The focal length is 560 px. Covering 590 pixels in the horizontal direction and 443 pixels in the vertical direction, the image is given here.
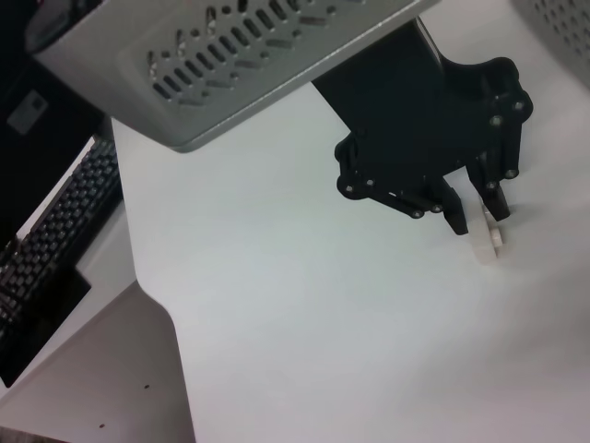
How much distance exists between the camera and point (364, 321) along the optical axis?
0.989 feet

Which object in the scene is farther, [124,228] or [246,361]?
[124,228]

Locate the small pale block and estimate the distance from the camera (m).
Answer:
(486, 244), 0.284 m

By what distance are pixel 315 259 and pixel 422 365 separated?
3.68 inches

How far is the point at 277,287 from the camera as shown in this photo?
1.122 feet

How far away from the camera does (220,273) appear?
371 millimetres

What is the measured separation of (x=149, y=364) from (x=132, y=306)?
0.419 feet

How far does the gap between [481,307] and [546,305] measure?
29 millimetres

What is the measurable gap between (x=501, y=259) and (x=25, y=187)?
0.624m

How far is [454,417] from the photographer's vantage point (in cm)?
25.7

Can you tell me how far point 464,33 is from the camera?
1.182 ft

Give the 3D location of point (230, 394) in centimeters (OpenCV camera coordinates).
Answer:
(-4.0, 9.7, 32.3)

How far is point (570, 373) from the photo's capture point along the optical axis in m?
0.242

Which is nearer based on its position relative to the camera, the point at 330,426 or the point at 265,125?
the point at 330,426

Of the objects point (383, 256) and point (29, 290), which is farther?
point (29, 290)

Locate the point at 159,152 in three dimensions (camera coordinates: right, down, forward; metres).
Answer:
(-0.118, -0.061, 0.471)

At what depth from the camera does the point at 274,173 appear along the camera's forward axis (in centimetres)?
39.0

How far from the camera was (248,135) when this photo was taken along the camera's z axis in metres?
0.423
